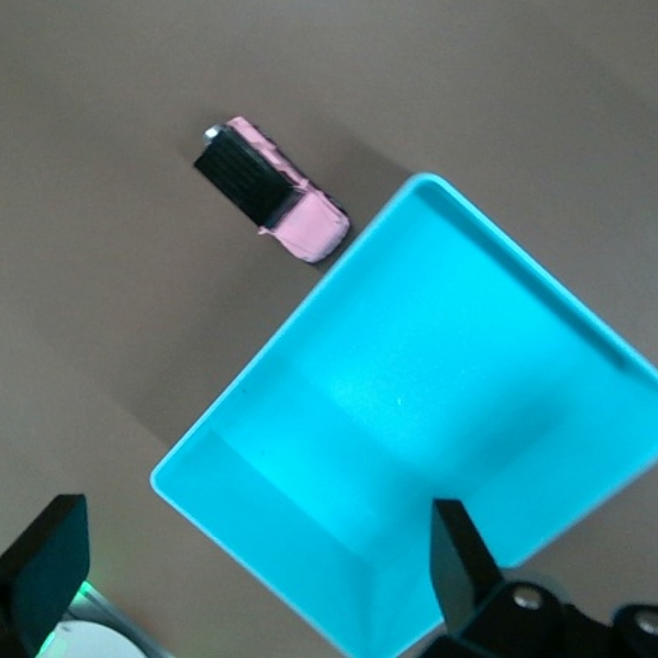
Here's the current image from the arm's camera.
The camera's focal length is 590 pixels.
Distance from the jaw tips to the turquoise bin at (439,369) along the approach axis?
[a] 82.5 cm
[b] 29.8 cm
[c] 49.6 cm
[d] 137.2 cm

b

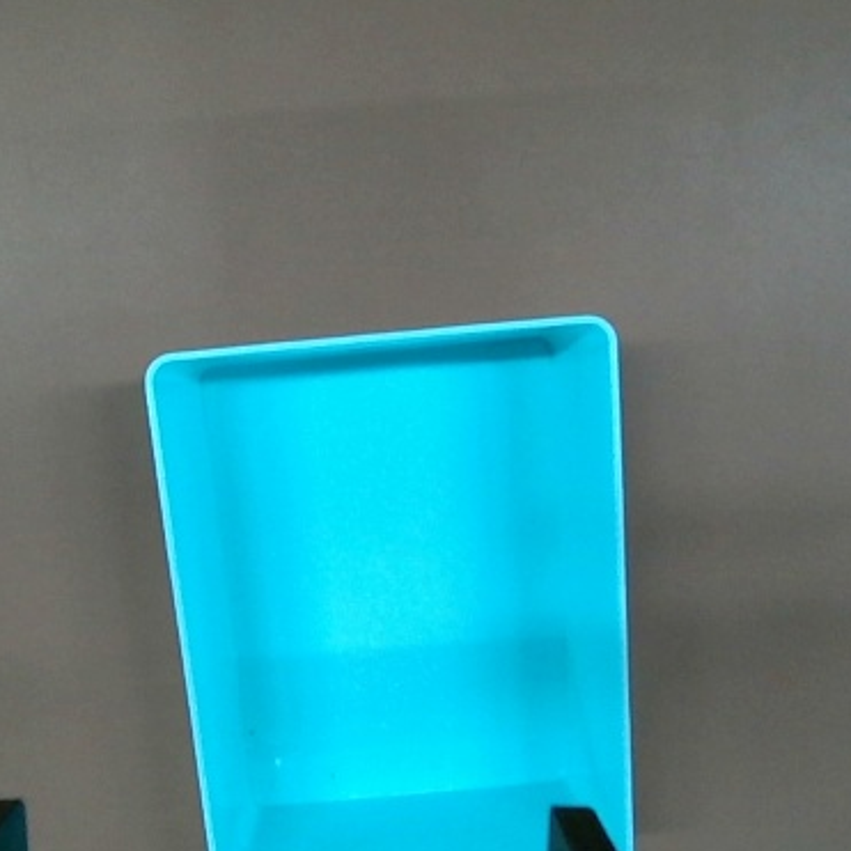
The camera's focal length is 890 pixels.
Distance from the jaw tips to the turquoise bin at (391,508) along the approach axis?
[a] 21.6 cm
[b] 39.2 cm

b

